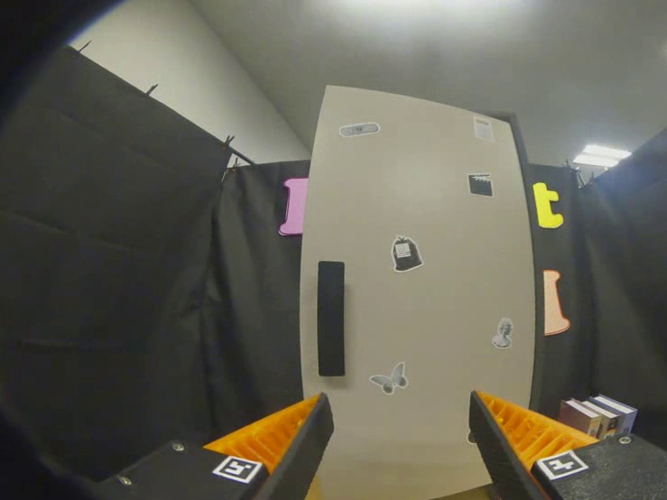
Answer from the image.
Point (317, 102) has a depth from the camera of 2498 millimeters.
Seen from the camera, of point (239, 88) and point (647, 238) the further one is point (239, 88).
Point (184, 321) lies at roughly 1000 millimeters from the camera.
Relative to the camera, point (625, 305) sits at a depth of 706 millimeters.
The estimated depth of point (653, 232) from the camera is 591 millimeters.
